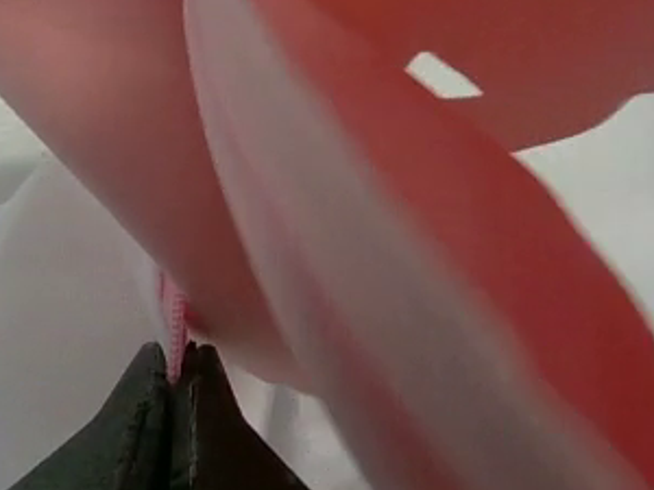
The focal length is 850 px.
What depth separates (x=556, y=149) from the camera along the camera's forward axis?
0.44 meters

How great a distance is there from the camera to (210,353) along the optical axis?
0.14m

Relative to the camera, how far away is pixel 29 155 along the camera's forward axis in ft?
0.86

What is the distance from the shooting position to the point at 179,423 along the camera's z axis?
10.5 cm

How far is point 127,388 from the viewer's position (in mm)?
116

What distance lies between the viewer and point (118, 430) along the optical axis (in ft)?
0.33

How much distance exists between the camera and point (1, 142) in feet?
0.84

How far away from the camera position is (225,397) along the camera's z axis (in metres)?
0.12
